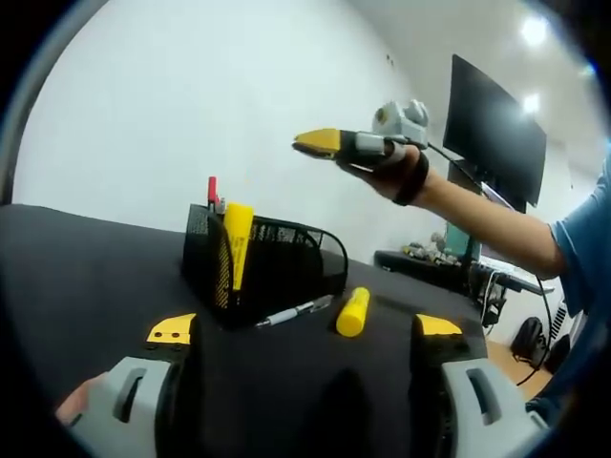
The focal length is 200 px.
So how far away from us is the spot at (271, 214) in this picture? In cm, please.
Roughly 70.5 cm from the viewpoint.
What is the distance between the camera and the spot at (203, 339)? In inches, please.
Somewhere near 5.1 in.
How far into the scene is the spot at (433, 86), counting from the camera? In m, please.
The camera is 1.438 m from the spot at (433, 86).
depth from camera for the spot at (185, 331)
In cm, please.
Depth: 7.9 cm.
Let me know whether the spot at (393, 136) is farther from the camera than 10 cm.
Yes.
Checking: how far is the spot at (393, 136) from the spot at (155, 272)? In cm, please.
Roughly 34.9 cm.
